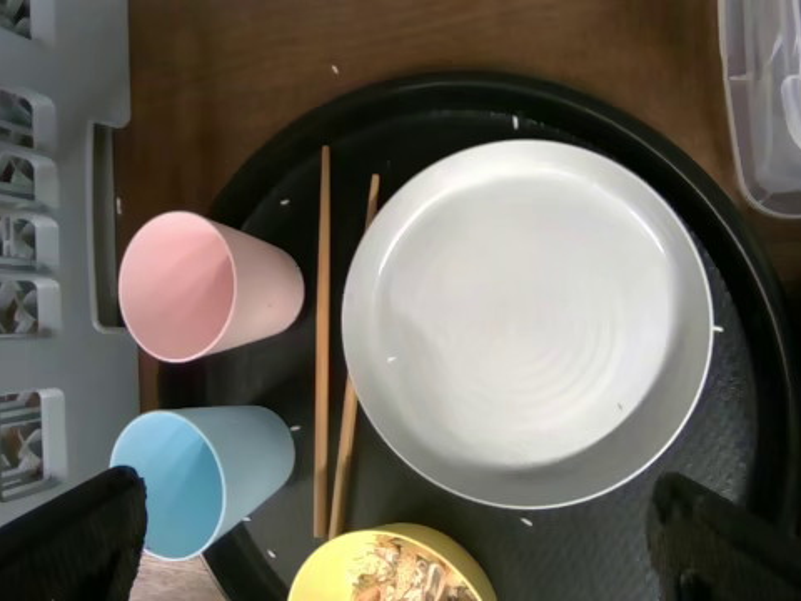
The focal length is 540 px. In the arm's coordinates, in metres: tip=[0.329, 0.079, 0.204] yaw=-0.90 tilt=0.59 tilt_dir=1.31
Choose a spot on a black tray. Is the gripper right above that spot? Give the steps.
Black tray: at (411, 119)
Going straight down, the gripper lands at: (540, 380)
Gap right in the image ≈ -0.073 m
Gap up in the image ≈ 0.149 m
Image right, in the arm's axes = (cos(yaw), sin(yaw)) = (cos(-0.90), sin(-0.90)) = (0.622, -0.783)
Image up, in the arm's axes = (-sin(yaw), cos(yaw)) = (0.783, 0.622)
Move = gap right × image right + gap up × image up = -0.073 × (0.622, -0.783) + 0.149 × (0.783, 0.622) = (0.071, 0.150) m
Target = tip + move = (0.329, 0.079) + (0.071, 0.150) = (0.400, 0.229) m
Distance to move = √(0.071² + 0.150²) = 0.166 m
Lined up (within 0.02 m)? 0.166 ≥ 0.02, so no
